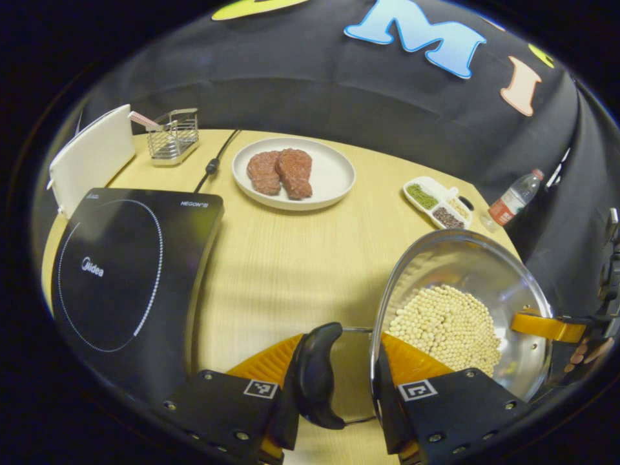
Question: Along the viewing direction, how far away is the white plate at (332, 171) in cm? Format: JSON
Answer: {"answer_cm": 38.6}

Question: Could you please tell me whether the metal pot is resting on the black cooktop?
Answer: No, the metal pot is not on the cooktop; it is off to the right.

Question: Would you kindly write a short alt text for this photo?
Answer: A robot gripper's view of a wooden table with a black Midea cooktop, a plate of browned meat and a metal pot holding pale, round beans or similar pieces.

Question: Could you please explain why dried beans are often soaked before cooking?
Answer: Soaking lets dried beans absorb water, which helps them cook faster and more evenly.

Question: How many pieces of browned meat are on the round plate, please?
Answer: There are two pieces of browned meat on the plate.

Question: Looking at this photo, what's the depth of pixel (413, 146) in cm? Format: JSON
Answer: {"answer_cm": 52.7}

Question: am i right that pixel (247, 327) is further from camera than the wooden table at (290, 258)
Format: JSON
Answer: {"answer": false}

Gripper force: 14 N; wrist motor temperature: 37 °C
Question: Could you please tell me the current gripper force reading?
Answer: The gripper force reading is 14 N.

